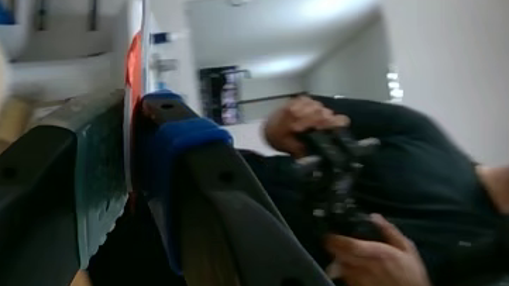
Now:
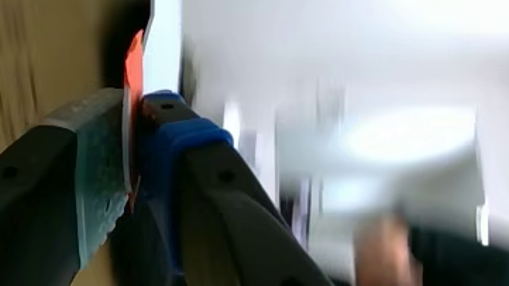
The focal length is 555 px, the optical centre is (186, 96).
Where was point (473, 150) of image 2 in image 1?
[377, 7]
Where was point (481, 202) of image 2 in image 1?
[391, 57]
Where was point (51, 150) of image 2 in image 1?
on the gripper
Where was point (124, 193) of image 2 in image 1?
on the gripper
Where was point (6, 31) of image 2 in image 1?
out of view
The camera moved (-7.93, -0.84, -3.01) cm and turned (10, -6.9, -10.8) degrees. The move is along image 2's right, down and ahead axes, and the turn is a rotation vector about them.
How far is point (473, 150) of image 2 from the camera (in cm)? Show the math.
Same point in image 1: (377, 7)
Lens distortion: small
With the camera's turn undone = (377, 7) rotated by (-10, 6.9, 10.8) degrees = (458, 147)
Parallax in x = 458 - 473 = -15 px
Pixels from centre = 458 - 186 = 272 px
Depth = (focal length * move right - pixels from centre * move ahead) / parallax = (555 * (-7.93) - 272 * (-3.01)) / (-15) = (-4401.15 - (-818.72)) / (-15) = -3582.43 / (-15) = 238.8 cm
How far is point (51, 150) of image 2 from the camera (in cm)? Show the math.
Same point in image 1: it moves with the camera, so can't triangulate
Depth: about 9.3 cm
